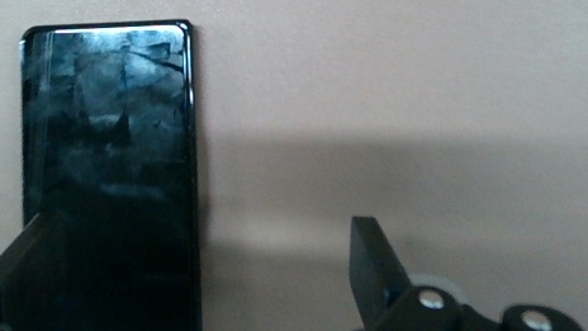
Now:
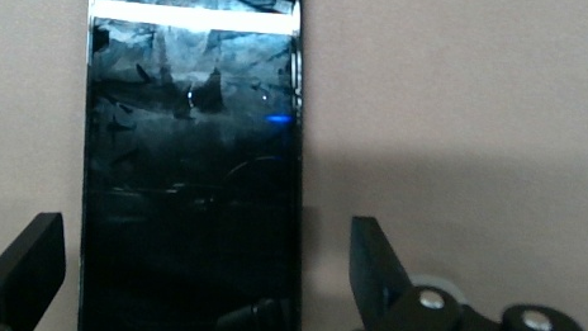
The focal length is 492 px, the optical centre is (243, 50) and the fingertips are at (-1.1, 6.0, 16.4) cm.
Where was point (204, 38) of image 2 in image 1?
[114, 87]
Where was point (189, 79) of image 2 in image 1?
[103, 121]
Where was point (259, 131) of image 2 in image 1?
[160, 160]
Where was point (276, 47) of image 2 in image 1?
[172, 92]
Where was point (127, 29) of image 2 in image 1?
[52, 82]
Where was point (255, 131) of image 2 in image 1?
[157, 160]
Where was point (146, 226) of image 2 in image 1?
[76, 239]
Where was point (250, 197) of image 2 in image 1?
[155, 211]
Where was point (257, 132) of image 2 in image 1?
[159, 161]
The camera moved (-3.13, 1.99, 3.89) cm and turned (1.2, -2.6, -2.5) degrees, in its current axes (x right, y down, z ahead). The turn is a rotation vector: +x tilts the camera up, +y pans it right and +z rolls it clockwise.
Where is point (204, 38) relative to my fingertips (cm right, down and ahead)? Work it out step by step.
Match in image 1: (114, 87)
Lens distortion: small
Without the rotation = (114, 87) rotated by (-1.2, 2.6, 2.5) degrees = (136, 92)
Shift in x = 136 - 204 = -68 px
Pixels from centre = 136 - 243 = -107 px
Depth = (focal length * move right - pixels from centre * move ahead) / shift = (492 * (-3.13) - (-107) * 3.89) / (-68) = (-1539.96 - (-416.23)) / (-68) = -1123.73 / (-68) = 16.5 cm
Right of the camera = (x - centre x) * depth / focal length = (204 - 243) * 16.5 / 492 = -1.3 cm
Down from the camera = (y - centre y) * depth / focal length = (38 - 50) * 16.5 / 492 = -0.4 cm
From the fingertips = (right, down, depth) - fingertips = (-1.3, -0.4, 16.5) - (-1.1, 6.0, 16.4) = (-0.2, -6.4, 0.1) cm
If I closed now, would that point be between the fingertips? no
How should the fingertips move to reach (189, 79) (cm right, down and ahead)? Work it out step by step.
Match in image 1: (103, 121)
Lens distortion: small
Without the rotation = (103, 121) rotated by (-1.2, 2.6, 2.5) degrees = (123, 125)
Shift in x = 123 - 189 = -66 px
Pixels from centre = 123 - 243 = -120 px
Depth = (focal length * move right - pixels from centre * move ahead) / shift = (492 * (-3.13) - (-120) * 3.89) / (-66) = (-1539.96 - (-466.8)) / (-66) = -1073.16 / (-66) = 16.3 cm
Right of the camera = (x - centre x) * depth / focal length = (189 - 243) * 16.3 / 492 = -1.8 cm
Down from the camera = (y - centre y) * depth / focal length = (79 - 50) * 16.3 / 492 = 1.0 cm
From the fingertips = (right, down, depth) - fingertips = (-1.8, 1.0, 16.3) - (-1.1, 6.0, 16.4) = (-0.7, -5.0, -0.1) cm
If I closed now, would that point be between the fingertips? no
